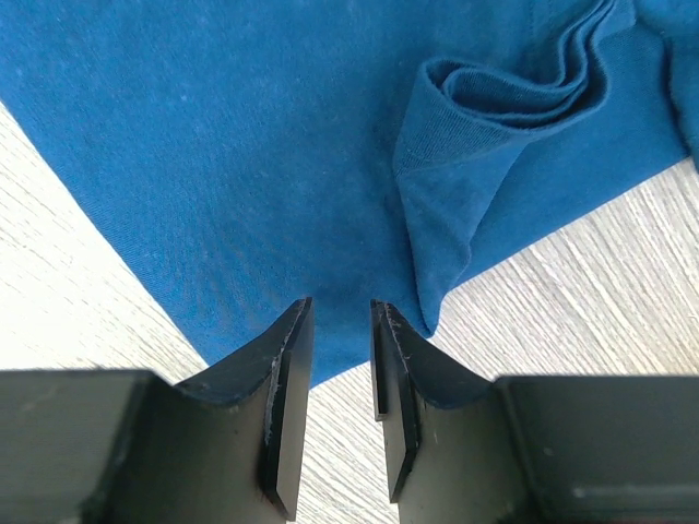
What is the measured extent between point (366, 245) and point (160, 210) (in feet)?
0.243

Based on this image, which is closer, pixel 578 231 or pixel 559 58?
pixel 559 58

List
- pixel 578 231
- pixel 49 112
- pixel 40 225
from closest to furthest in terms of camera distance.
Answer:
pixel 49 112, pixel 40 225, pixel 578 231

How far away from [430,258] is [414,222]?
1.5 cm

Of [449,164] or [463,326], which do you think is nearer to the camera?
[449,164]

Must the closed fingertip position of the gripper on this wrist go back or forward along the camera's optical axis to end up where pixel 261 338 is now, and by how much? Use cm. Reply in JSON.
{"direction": "back", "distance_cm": 4.4}

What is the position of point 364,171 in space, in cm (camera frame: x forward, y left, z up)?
(15.0, -0.5, 3.1)

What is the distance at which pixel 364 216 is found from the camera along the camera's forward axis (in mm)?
157

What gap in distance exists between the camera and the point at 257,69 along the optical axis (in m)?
0.137

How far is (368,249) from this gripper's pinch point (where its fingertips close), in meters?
0.028

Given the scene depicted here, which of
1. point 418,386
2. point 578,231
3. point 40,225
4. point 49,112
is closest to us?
point 418,386

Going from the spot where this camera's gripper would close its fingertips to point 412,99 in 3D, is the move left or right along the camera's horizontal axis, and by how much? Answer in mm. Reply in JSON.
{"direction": "right", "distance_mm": 22}

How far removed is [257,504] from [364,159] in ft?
0.361

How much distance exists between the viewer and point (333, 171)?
14.8cm

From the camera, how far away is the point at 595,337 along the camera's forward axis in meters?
0.213

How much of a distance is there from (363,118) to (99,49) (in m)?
0.086

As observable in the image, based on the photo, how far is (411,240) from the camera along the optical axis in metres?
0.160

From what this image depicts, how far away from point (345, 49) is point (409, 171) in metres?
0.044

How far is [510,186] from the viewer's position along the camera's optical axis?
0.169m

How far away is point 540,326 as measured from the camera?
20.7 centimetres

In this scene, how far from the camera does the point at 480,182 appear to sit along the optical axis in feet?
0.487

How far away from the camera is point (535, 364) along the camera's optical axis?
0.215 metres

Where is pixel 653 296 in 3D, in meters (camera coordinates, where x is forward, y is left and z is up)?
(0.209, -0.149, -0.017)

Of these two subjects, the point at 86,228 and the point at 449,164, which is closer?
the point at 449,164

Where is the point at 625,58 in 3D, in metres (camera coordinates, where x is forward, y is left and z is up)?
(0.159, -0.103, 0.077)

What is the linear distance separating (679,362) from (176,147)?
10.43 inches

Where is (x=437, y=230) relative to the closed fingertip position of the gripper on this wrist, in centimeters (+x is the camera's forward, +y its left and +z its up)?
(0.6, -3.4, 2.9)
